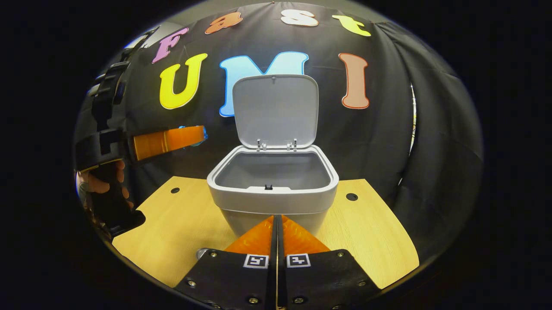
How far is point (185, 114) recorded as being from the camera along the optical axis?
512 millimetres

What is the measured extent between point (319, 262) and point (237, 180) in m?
0.31

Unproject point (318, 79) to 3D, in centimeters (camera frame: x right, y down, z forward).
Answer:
(16.3, -36.6, 40.3)

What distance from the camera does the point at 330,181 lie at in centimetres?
20.3

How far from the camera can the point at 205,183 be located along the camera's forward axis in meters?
0.71

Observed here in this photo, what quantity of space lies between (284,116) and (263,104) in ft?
0.17

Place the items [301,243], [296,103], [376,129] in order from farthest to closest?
[376,129], [296,103], [301,243]

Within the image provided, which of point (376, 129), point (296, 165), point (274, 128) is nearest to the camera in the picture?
point (274, 128)

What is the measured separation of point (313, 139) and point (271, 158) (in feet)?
0.38

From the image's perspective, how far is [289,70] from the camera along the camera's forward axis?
14.92 inches

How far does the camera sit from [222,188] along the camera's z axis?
183mm

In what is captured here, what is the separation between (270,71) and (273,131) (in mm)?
297

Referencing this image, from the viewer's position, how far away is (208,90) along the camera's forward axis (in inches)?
17.75

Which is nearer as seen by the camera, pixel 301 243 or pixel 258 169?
pixel 301 243

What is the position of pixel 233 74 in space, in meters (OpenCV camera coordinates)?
(-0.144, -0.394, 0.399)

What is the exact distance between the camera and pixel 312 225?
22.3 cm

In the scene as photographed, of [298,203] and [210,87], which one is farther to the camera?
[210,87]

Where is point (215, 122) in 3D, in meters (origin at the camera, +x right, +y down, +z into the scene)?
(-0.238, -0.216, 0.529)

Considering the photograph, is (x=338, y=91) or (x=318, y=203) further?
(x=338, y=91)

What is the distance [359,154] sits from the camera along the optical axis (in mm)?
591

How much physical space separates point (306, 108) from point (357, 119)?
0.38 m

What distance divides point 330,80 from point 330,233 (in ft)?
2.01

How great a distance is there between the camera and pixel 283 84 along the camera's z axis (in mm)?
235
